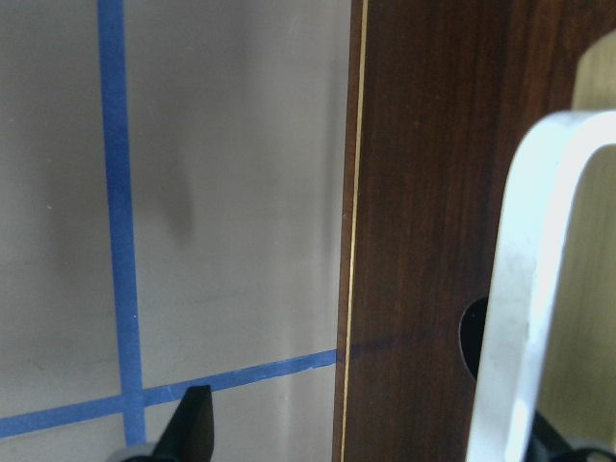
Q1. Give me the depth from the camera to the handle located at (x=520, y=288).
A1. Maybe 10.7 cm.

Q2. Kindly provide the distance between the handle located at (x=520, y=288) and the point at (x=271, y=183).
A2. Around 15.1 cm, point to point.

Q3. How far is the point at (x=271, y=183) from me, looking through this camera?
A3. 23.5 cm.

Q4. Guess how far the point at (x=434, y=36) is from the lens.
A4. The camera is 17.9 cm from the point at (x=434, y=36).

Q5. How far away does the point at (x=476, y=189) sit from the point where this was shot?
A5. 16.6 cm from the camera.

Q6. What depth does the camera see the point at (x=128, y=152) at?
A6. Its depth is about 20.0 cm.

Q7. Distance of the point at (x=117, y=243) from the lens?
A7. It's about 20.6 cm away.

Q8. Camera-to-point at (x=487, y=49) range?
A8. Around 15.6 cm.

